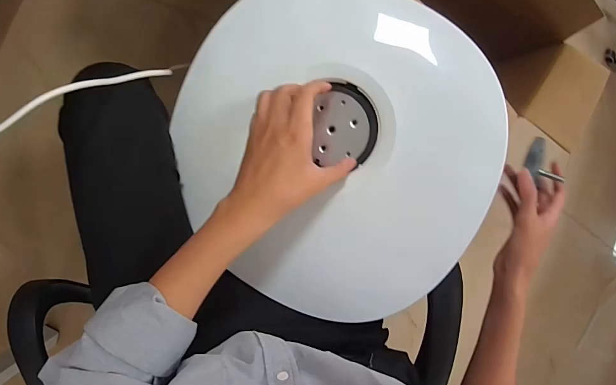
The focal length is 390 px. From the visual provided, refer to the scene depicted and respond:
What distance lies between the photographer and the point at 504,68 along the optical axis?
598 millimetres

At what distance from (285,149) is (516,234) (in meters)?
0.271

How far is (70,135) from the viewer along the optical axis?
381mm

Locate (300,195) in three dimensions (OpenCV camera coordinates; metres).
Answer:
(-0.007, 0.003, 0.365)

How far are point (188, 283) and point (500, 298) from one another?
0.343m

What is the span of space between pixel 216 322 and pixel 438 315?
289 millimetres

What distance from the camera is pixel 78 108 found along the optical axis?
37.7 cm

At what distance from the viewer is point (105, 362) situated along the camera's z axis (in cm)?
30.3

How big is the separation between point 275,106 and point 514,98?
42.1 centimetres

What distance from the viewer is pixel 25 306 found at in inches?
15.57

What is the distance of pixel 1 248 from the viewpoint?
0.845 meters

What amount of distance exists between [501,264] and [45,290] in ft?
1.875

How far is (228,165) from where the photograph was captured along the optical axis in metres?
0.452

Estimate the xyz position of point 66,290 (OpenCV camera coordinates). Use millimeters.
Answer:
(-324, 135, 443)

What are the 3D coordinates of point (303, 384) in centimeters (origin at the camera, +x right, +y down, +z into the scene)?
(0.0, 18.2, 34.1)

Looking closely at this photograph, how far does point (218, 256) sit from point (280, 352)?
12.3 cm

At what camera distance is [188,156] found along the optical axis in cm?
46.9

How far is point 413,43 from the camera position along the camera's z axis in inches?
15.65
